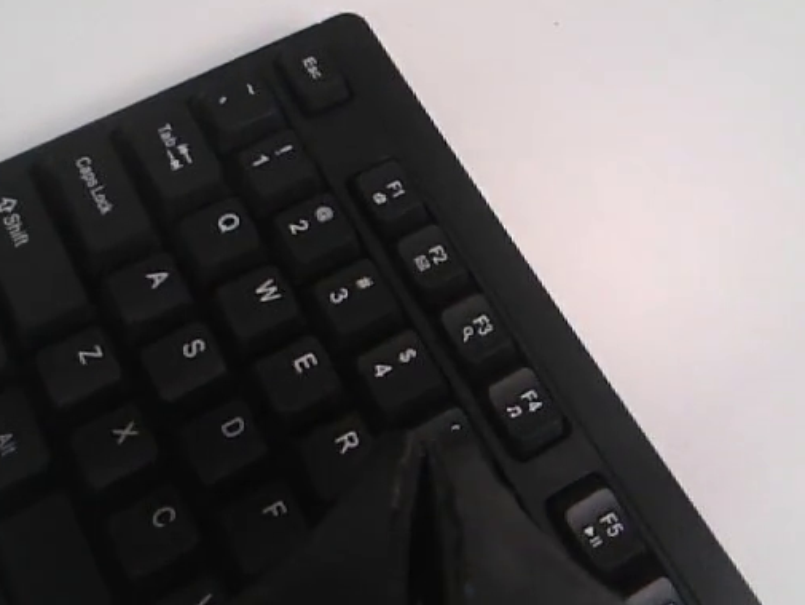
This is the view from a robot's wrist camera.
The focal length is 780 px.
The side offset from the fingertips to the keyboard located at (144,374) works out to 5.7 cm to the left.
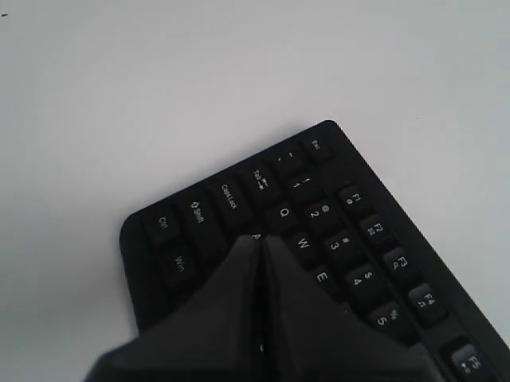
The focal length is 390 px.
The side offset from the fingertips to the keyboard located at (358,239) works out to 5.1 cm to the right.
